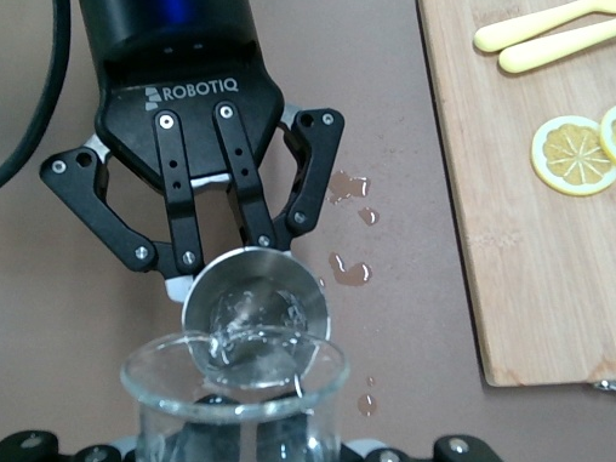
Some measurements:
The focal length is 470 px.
In this picture, how far from the camera is the surface at (569, 176)? -> 31.8 cm
What depth would a depth sensor at the camera report for the surface at (541, 422)? -> 28.9 cm
Checking: how far is the surface at (323, 301) from the surface at (569, 176)? -> 22.7 cm
Is the surface at (405, 360) or the surface at (323, 301) the nearer one? -> the surface at (323, 301)
I want to know how far the surface at (472, 55) is from the camera. -> 36.0 cm
Distance of the surface at (313, 221) from the lens? -> 20.3 cm
Need depth of the surface at (204, 292) from the camera. -> 16.4 cm
